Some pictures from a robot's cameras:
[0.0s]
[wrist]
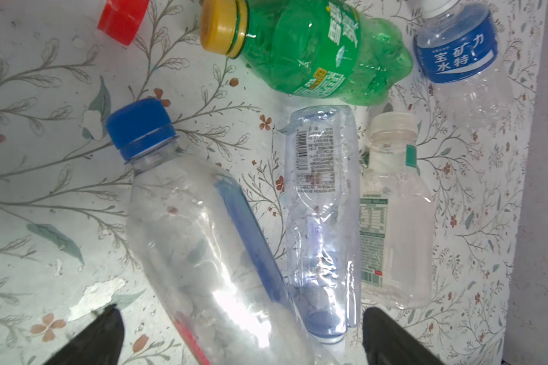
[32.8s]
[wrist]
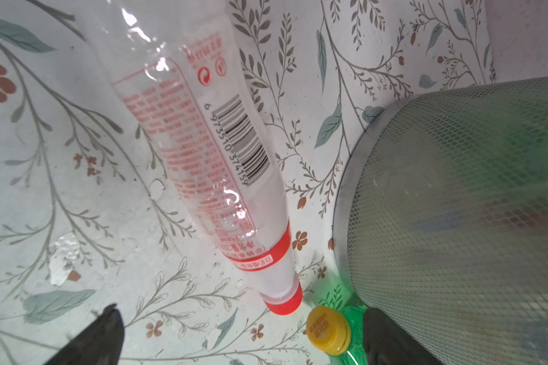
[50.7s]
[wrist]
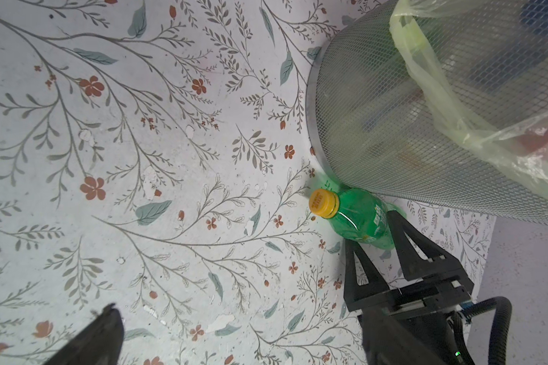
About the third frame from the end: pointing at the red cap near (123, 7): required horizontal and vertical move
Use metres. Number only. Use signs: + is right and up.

-0.064, 0.102

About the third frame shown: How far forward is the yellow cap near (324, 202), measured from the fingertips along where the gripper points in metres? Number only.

0.176

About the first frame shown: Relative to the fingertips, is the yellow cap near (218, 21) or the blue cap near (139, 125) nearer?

blue cap

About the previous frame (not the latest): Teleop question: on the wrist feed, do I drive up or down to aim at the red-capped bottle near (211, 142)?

up

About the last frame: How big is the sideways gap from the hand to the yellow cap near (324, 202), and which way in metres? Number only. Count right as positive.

0.083

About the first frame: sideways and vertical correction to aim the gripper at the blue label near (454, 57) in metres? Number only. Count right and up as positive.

0.208, 0.074

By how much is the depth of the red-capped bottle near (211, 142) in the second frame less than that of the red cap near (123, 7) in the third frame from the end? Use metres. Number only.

0.032

